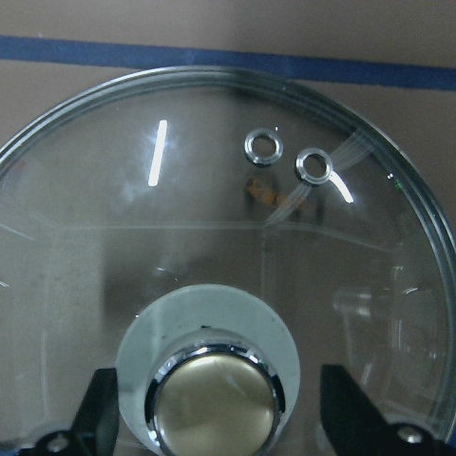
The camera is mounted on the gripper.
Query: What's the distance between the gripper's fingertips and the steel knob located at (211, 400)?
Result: ~0.024 meters
